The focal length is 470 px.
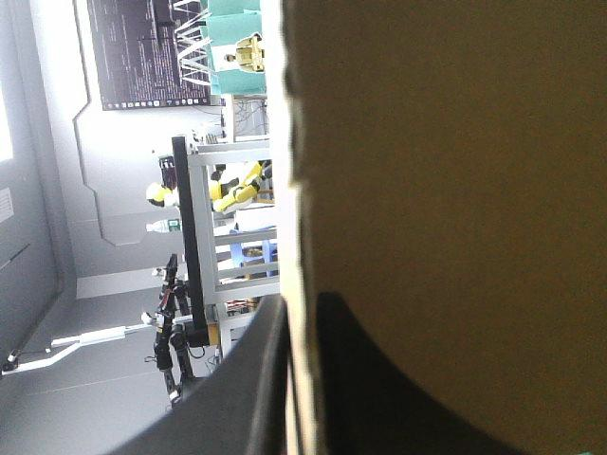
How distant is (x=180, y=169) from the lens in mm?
1837

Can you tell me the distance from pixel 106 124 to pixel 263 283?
3876 mm

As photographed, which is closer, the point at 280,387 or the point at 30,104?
the point at 280,387

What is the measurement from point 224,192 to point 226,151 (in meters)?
1.370

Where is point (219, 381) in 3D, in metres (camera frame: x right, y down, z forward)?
(-0.013, 0.029, 0.078)

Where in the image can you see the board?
(455, 171)

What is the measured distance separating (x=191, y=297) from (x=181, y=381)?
42.6cm

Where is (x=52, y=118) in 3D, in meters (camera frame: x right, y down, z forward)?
(-2.693, -0.929, 5.165)

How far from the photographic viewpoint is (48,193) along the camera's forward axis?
5.263 meters

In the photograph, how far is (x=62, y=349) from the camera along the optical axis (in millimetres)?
2546

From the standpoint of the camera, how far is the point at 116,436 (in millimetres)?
3278

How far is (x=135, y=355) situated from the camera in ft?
13.209

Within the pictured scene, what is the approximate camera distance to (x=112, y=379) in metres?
3.786

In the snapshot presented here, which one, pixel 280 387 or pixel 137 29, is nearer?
pixel 280 387

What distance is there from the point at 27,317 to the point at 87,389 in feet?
5.124

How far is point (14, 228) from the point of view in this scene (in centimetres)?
459.1

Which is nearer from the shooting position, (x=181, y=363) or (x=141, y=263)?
(x=181, y=363)

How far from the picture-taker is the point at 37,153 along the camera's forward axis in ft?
16.843
